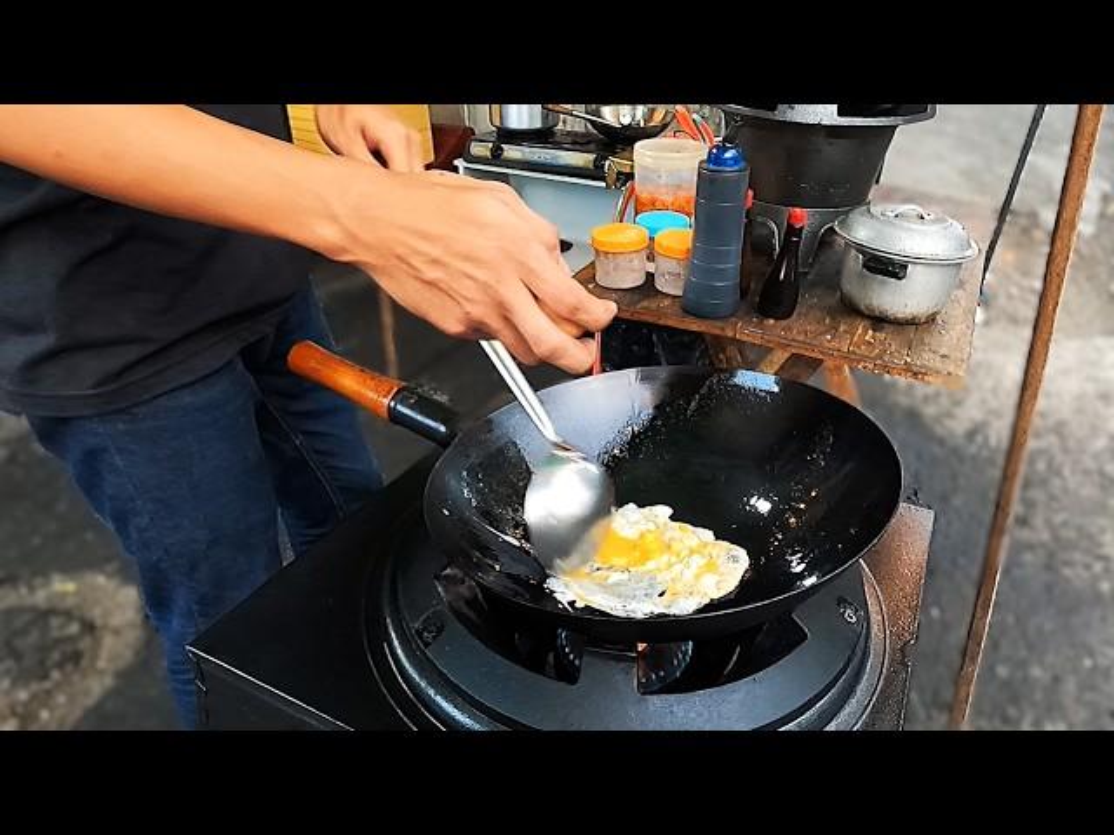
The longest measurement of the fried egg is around 6in.
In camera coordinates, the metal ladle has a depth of 37in.
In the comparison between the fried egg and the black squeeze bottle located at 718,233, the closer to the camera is the fried egg.
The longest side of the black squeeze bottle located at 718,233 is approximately 8in.
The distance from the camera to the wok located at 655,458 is 41in.
